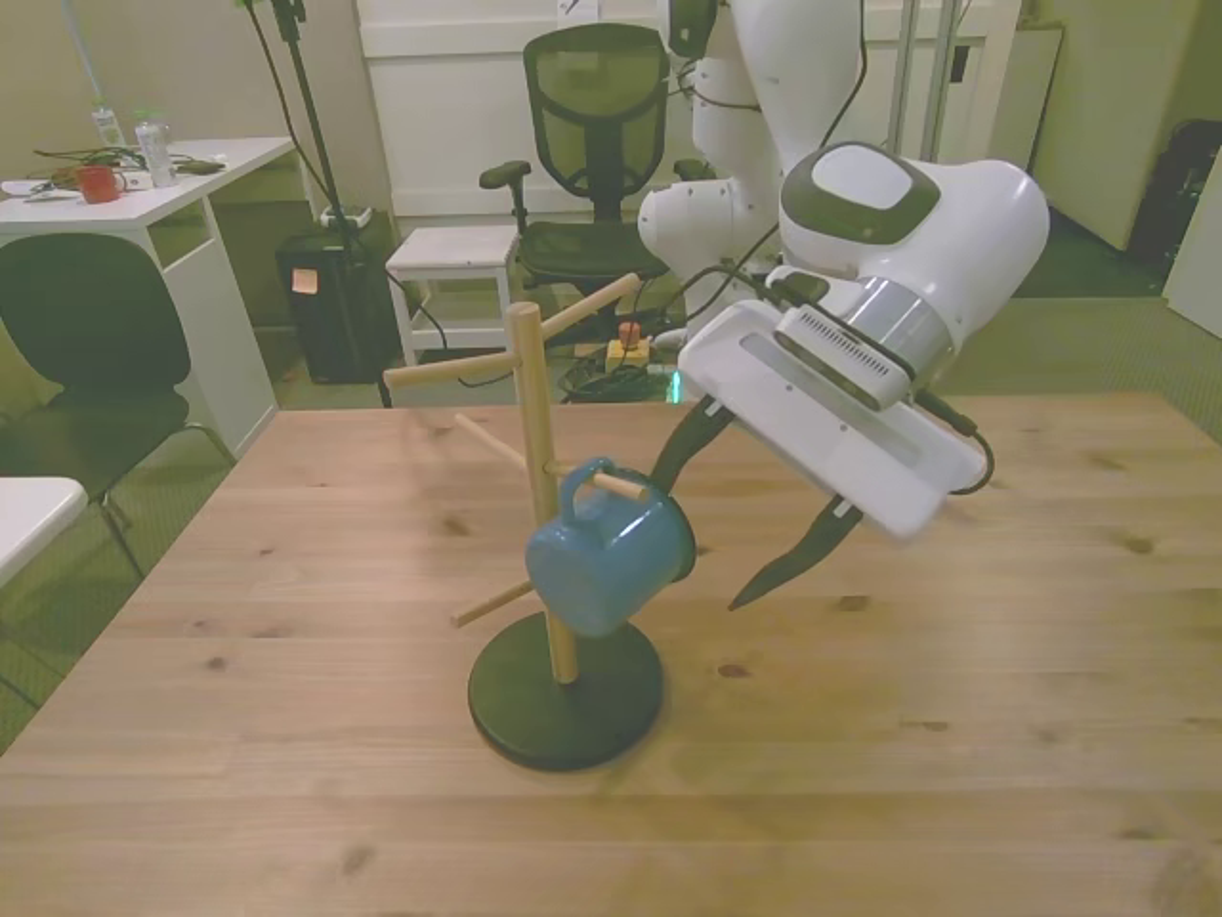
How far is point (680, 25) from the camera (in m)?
0.78
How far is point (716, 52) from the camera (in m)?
0.81
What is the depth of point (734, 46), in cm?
79.6
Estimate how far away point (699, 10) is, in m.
0.76
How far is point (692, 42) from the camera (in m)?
0.79
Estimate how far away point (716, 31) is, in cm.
78.0
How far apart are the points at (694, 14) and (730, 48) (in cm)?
5.9
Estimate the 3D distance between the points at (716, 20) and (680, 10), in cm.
3.9
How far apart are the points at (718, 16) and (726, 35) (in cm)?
2.2
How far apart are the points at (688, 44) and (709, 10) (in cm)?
5.2
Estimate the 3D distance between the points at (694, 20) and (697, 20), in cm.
0.4
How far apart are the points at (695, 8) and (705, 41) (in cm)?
3.6
